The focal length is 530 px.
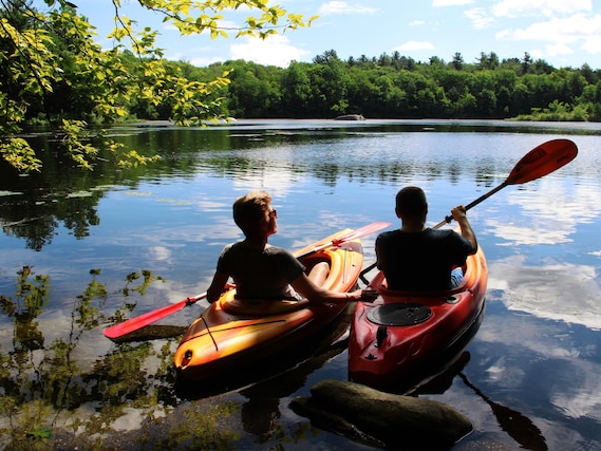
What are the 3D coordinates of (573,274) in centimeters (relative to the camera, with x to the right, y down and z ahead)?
(349, 62, 676)

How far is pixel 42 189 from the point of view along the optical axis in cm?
1376

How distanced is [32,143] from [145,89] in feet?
81.0

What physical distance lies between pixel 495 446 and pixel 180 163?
1830 cm

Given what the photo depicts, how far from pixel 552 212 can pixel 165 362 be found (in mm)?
8882

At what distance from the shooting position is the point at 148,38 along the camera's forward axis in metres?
6.06

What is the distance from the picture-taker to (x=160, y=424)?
11.5ft

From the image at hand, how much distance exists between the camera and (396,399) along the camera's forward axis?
3.32m

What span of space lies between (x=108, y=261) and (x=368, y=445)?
17.4 feet

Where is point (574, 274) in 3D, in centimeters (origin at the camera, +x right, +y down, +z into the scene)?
(350, 62, 676)

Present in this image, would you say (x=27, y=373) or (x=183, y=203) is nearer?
(x=27, y=373)

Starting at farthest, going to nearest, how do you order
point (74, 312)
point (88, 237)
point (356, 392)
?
point (88, 237) → point (74, 312) → point (356, 392)

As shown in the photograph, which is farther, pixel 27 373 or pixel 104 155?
pixel 104 155

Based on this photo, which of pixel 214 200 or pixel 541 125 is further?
pixel 541 125

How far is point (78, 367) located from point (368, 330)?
233 centimetres

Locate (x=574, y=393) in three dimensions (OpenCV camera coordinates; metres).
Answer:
(2.05, 1.26, 3.95)

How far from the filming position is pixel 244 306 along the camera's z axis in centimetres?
432

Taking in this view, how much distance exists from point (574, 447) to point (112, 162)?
19.5 metres

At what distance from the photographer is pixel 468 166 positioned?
19201 millimetres

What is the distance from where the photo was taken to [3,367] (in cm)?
429

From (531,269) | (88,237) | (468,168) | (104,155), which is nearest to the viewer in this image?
(531,269)

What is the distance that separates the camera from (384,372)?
12.2 feet

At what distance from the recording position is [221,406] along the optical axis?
12.3 feet
